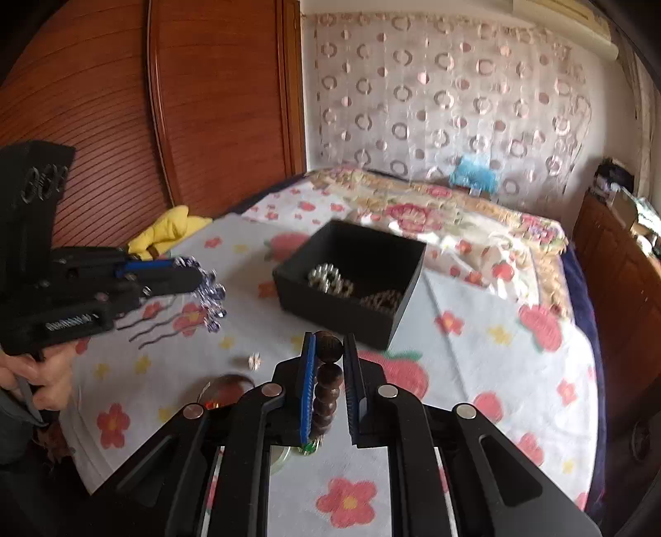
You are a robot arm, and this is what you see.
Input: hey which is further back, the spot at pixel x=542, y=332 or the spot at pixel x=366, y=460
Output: spot at pixel x=542, y=332
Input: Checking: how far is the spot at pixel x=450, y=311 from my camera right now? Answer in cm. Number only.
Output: 26.9
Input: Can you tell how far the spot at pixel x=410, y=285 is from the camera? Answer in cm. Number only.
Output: 23.2
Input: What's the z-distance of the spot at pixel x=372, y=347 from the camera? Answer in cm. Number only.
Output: 23.8
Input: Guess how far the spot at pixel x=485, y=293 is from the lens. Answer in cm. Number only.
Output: 28.7
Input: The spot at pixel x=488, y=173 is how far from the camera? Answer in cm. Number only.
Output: 151.9
